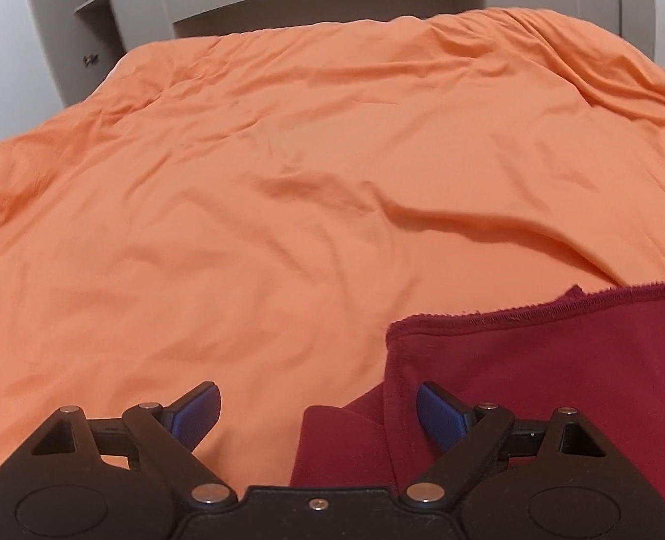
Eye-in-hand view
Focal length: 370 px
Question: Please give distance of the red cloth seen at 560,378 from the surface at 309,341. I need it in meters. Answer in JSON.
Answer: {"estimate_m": 0.144}

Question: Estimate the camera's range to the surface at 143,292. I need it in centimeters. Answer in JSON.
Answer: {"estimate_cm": 25.1}

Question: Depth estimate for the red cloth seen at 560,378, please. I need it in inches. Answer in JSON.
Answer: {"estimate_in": 5.8}

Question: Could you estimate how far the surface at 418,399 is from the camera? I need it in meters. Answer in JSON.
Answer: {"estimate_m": 0.136}

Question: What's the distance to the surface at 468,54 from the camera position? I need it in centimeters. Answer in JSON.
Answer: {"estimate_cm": 57.3}

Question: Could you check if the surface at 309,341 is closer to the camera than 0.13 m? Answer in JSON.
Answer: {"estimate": false}

